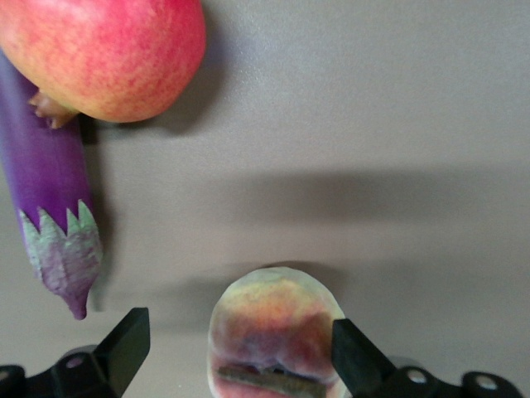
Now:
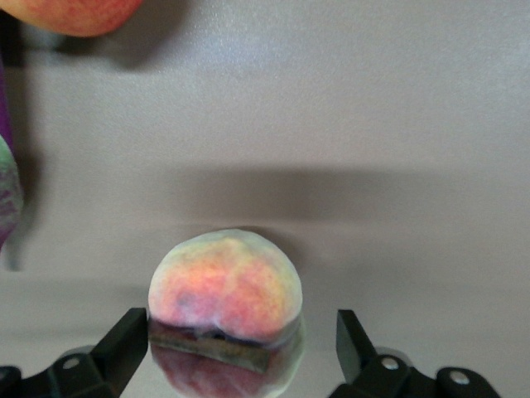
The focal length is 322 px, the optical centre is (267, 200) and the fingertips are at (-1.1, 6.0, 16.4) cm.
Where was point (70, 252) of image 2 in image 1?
[142, 293]
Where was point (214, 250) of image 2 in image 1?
[275, 292]
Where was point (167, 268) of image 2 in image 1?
[233, 308]
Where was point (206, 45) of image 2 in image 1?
[243, 105]
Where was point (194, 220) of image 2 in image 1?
[245, 258]
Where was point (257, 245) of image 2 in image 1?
[311, 286]
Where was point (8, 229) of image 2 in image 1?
[93, 278]
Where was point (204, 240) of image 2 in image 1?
[263, 280]
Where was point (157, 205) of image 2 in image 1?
[212, 247]
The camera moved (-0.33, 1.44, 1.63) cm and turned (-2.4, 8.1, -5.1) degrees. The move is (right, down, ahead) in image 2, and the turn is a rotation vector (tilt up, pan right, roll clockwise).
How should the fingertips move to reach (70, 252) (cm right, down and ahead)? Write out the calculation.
Same point in image 1: (142, 293)
Lens distortion: small
Corrected for the turn = (142, 293) rotated by (2.4, -8.1, 5.1) degrees = (80, 270)
Disparity in y = 270 - 252 = 18 px
Pixels from centre = 270 - 200 = 70 px
Depth = (focal length * move down - pixels from centre * move ahead) / disparity = (322 * 1.44 - 70 * 1.63) / 18 = (463.68 - 114.1) / 18 = 349.58 / 18 = 19.4 cm
Right of the camera = (x - centre x) * depth / focal length = (70 - 267) * 19.4 / 322 = -11.9 cm
Down from the camera = (y - centre y) * depth / focal length = (252 - 200) * 19.4 / 322 = 3.1 cm
From the fingertips = (right, down, depth) - fingertips = (-11.9, 3.1, 19.4) - (-1.1, 6.0, 16.4) = (-10.8, -2.9, 3.0) cm
Between the fingers? no
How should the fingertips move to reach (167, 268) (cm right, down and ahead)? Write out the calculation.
Same point in image 1: (233, 308)
Lens distortion: small
Corrected for the turn = (233, 308) rotated by (2.4, -8.1, 5.1) degrees = (178, 290)
Disparity in y = 290 - 268 = 22 px
Pixels from centre = 290 - 200 = 90 px
Depth = (focal length * move down - pixels from centre * move ahead) / disparity = (322 * 1.44 - 90 * 1.63) / 22 = (463.68 - 146.7) / 22 = 316.98 / 22 = 14.4 cm
Right of the camera = (x - centre x) * depth / focal length = (167 - 267) * 14.4 / 322 = -4.5 cm
Down from the camera = (y - centre y) * depth / focal length = (268 - 200) * 14.4 / 322 = 3.0 cm
From the fingertips = (right, down, depth) - fingertips = (-4.5, 3.0, 14.4) - (-1.1, 6.0, 16.4) = (-3.4, -3.0, -2.0) cm
Between the fingers? no
